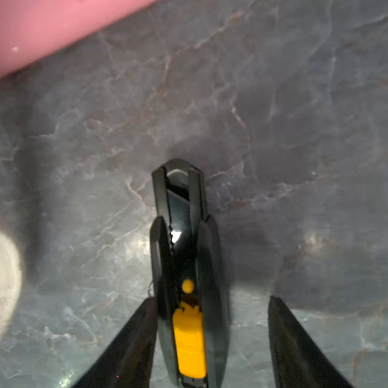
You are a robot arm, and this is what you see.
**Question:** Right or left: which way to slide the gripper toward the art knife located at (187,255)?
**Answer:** I'd say left.

